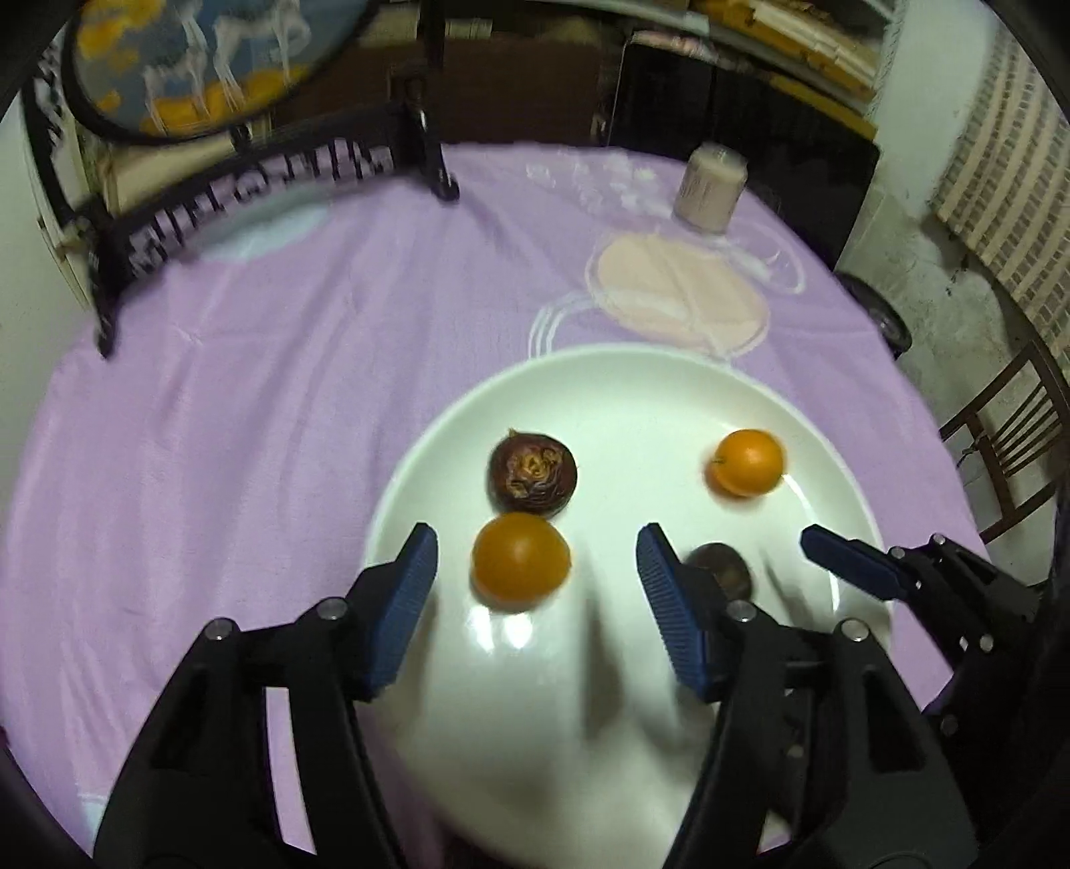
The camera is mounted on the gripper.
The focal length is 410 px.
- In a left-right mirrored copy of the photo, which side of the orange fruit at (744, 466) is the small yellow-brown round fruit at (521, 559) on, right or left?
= right
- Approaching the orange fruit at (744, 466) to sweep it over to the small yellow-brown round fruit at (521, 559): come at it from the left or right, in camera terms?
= right
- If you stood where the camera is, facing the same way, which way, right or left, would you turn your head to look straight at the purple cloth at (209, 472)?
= left
